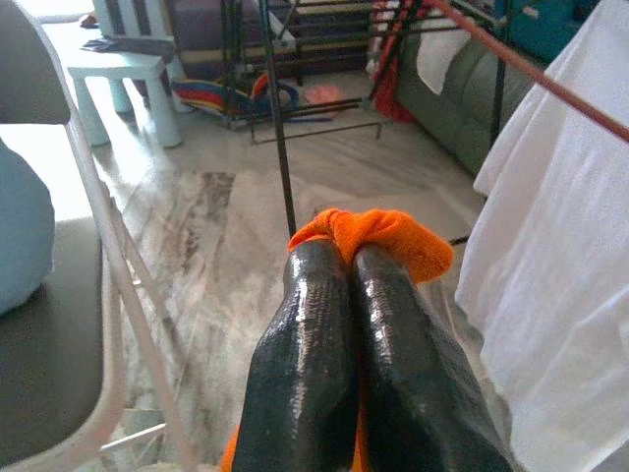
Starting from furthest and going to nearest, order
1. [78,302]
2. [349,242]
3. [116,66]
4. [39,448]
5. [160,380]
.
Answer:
1. [116,66]
2. [160,380]
3. [78,302]
4. [39,448]
5. [349,242]

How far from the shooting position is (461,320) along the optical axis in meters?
0.905

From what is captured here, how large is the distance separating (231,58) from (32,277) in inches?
33.79

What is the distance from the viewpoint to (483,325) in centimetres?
88.1

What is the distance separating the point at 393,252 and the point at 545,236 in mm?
629

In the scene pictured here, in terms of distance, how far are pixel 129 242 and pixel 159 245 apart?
17.19 inches

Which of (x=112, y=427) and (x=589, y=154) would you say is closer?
(x=112, y=427)

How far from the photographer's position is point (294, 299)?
7.2cm

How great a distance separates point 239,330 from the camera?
0.871 metres

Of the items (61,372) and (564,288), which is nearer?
(61,372)

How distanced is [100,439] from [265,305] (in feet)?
1.779

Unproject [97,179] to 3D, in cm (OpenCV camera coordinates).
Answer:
(-26.5, -6.6, 47.7)

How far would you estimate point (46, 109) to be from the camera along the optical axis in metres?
0.434

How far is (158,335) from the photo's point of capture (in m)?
0.853

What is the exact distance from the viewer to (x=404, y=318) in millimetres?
65

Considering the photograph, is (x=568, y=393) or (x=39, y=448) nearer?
(x=39, y=448)

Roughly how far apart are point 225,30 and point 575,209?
898mm

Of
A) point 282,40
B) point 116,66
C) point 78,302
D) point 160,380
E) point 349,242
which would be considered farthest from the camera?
point 116,66

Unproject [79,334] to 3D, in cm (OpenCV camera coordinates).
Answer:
(-26.1, 11.0, 43.3)

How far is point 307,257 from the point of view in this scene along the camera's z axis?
0.087 m

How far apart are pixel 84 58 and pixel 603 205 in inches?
52.44

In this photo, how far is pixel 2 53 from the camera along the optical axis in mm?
411

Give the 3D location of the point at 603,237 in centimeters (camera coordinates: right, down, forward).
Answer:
(36.7, 0.4, 50.8)
